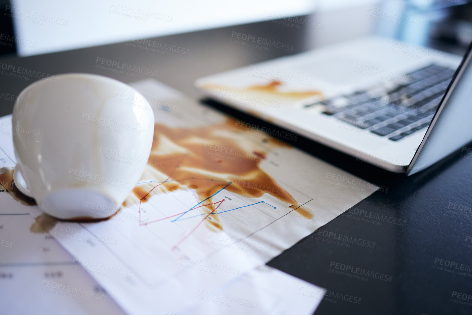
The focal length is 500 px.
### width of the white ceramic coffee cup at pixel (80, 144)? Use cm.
approx. 8.9 centimetres

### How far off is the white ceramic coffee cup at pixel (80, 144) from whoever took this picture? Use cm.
approx. 30.0 centimetres

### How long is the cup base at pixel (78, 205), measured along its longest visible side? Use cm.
approx. 5.1 centimetres

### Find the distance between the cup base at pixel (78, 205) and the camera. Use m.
approx. 0.313 metres

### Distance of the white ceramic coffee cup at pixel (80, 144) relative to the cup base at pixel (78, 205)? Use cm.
approx. 4.0 centimetres

